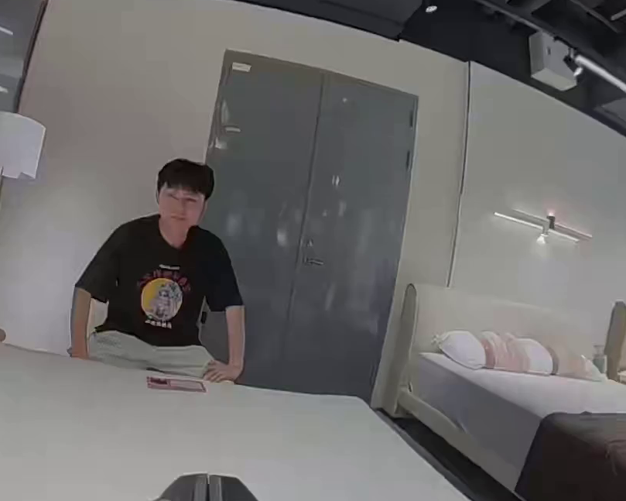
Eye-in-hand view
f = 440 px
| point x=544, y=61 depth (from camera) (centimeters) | 336.7 |
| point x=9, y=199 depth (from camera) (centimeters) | 239.2 |
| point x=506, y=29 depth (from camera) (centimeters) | 352.5 |
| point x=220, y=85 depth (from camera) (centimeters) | 283.0 |
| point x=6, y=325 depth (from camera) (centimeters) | 234.8 |
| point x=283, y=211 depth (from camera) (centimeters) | 293.5 |
